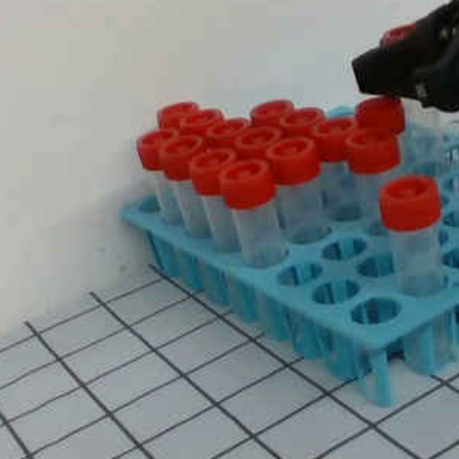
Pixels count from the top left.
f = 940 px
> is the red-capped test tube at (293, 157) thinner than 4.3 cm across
Yes.
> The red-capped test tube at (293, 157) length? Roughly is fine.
6 cm.
